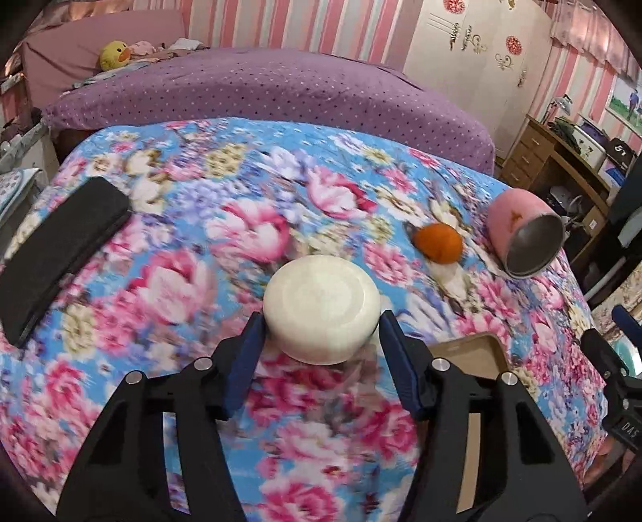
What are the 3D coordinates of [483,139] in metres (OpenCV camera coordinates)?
(0.638, -0.457, 0.742)

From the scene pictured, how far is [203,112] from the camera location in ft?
2.143

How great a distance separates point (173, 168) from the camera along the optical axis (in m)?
0.180

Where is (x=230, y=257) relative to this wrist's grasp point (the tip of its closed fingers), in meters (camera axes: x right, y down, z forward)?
(-0.054, -0.034, 0.014)

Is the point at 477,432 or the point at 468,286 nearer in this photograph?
the point at 477,432

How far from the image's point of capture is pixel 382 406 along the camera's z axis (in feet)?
0.348

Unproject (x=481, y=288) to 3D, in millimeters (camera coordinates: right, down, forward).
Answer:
(129, 26, 169)

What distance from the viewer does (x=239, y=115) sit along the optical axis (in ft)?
2.244

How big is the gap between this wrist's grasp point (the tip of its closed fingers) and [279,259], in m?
0.045

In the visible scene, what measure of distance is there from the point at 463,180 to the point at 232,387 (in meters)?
0.309

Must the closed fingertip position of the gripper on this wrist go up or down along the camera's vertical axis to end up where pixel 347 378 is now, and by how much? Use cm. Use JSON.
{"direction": "down", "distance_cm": 2.7}

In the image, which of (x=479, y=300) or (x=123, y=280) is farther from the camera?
(x=479, y=300)

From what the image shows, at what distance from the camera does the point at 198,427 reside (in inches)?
1.82

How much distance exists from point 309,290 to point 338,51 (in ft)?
9.092

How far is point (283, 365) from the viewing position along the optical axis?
113 mm

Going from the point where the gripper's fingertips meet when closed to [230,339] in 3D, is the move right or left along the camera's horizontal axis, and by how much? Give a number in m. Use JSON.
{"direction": "left", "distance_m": 0.034}

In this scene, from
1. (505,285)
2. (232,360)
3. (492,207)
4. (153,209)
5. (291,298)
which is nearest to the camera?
(232,360)

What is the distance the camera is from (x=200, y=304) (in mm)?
122

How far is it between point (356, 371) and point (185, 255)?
12.0 cm

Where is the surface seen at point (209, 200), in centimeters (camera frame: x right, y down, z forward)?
(-8.2, -4.1, 16.7)

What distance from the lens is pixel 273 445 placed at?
0.087m

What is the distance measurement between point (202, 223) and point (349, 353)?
4.88 inches

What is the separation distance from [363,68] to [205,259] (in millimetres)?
1443

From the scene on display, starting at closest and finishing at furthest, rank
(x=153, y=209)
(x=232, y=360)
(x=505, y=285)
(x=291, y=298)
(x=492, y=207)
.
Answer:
(x=232, y=360), (x=291, y=298), (x=153, y=209), (x=505, y=285), (x=492, y=207)

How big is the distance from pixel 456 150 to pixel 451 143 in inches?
1.57

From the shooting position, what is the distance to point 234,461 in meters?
0.077
